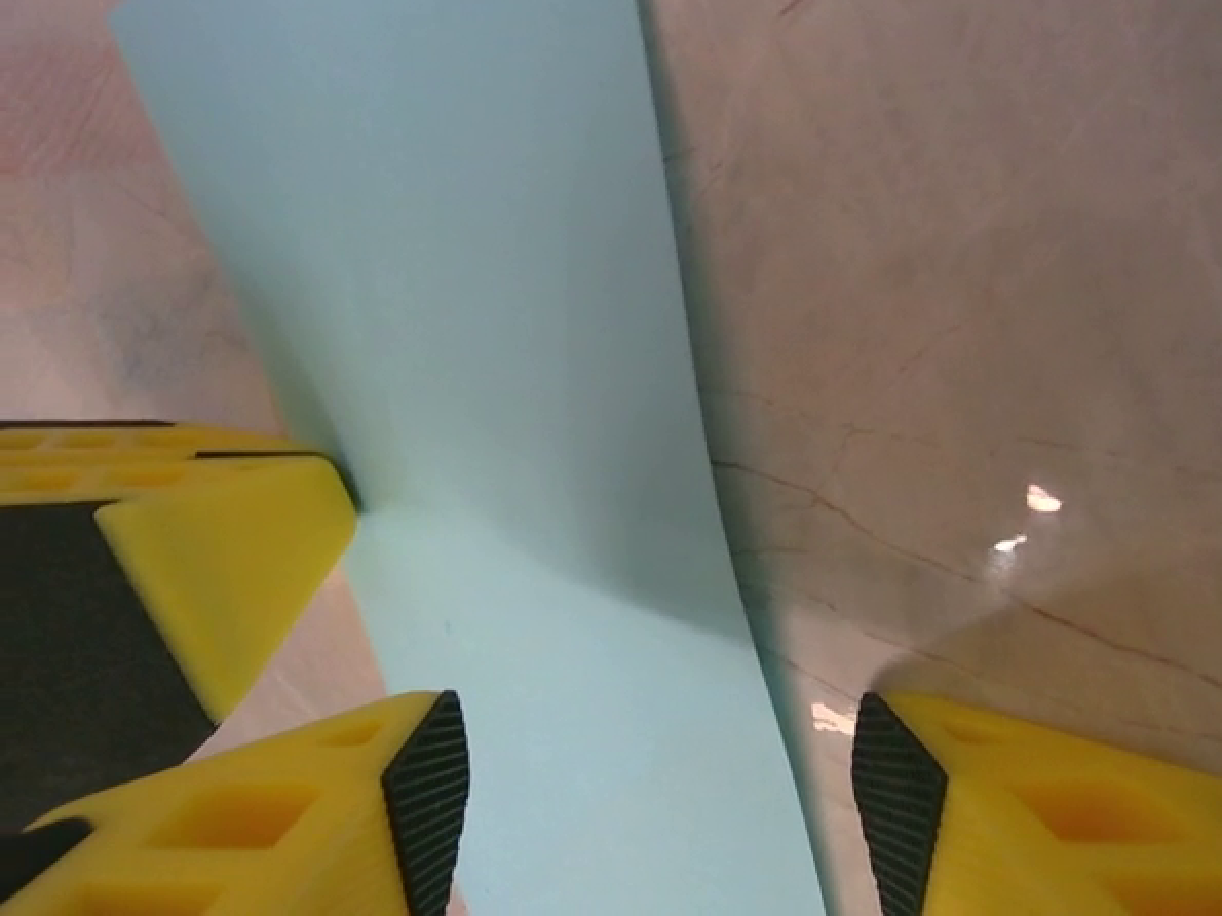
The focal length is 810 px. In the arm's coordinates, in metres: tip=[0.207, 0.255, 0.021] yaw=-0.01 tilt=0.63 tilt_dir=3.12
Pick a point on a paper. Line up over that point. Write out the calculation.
Paper: at (403, 116)
Going straight down, the gripper lands at: (723, 661)
Offset right in the picture ≈ -0.047 m
Offset up in the picture ≈ 0.064 m
Picture right, in the arm's axes = (cos(yaw), sin(yaw)) = (cos(-0.01), sin(-0.01)) = (1.000, -0.010)
Picture up, in the arm's axes = (-sin(yaw), cos(yaw)) = (0.010, 1.000)
Move = offset right · picture right + offset up · picture up = -0.047 · (1.000, -0.010) + 0.064 · (0.010, 1.000) = (-0.046, 0.064) m
New position = tip + move = (0.207, 0.255) + (-0.046, 0.064) = (0.161, 0.319) m
Length of the move = √((-0.046)² + 0.064²) = 0.079 m
Already lined up (within 0.02 m)? 0.079 ≥ 0.02, so no
